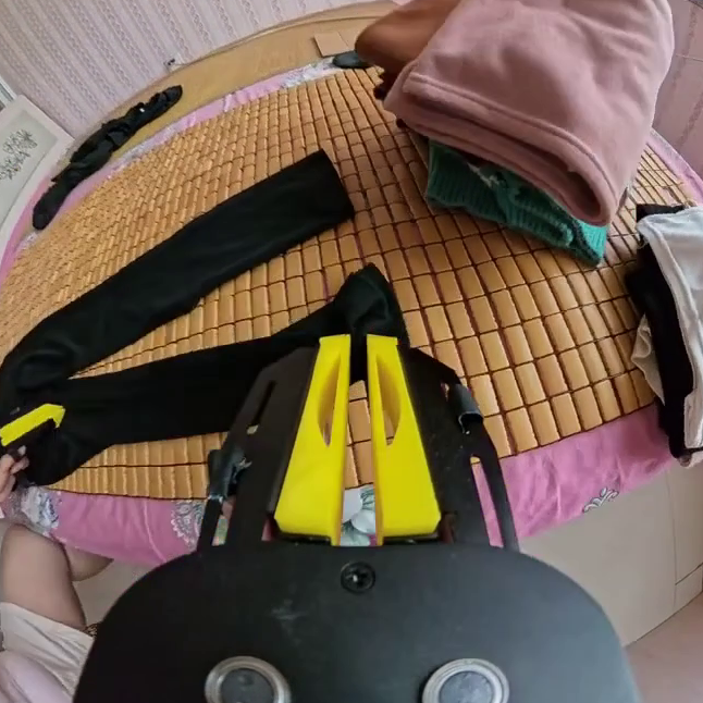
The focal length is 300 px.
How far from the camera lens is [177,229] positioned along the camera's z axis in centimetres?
42.4

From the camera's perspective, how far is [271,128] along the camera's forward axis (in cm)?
46.3

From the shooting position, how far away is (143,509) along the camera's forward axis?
0.937 feet

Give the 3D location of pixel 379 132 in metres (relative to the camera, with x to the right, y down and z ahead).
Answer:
(0.041, -0.334, 0.389)

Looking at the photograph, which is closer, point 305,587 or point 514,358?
point 305,587

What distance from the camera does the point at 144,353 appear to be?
355 millimetres

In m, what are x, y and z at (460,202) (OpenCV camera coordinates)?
(0.119, -0.161, 0.294)

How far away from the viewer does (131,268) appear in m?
0.417

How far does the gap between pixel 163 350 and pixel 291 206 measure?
0.815 ft

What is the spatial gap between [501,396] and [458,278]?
12.4cm

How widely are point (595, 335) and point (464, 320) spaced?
135 millimetres

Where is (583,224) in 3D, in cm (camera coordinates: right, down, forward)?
(22.8, -12.2, 22.8)

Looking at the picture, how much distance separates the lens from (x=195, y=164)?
0.482 m

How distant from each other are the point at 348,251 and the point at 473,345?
0.546 feet

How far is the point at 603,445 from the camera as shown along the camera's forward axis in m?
0.206

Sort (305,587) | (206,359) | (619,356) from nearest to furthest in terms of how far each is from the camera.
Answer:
1. (305,587)
2. (619,356)
3. (206,359)

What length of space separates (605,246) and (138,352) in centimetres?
60.4

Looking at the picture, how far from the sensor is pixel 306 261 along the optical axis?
333 mm

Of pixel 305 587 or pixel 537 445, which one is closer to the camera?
pixel 305 587

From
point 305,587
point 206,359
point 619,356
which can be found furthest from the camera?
point 206,359

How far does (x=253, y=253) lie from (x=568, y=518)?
44.3 centimetres

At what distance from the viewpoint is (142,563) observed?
0.931 feet
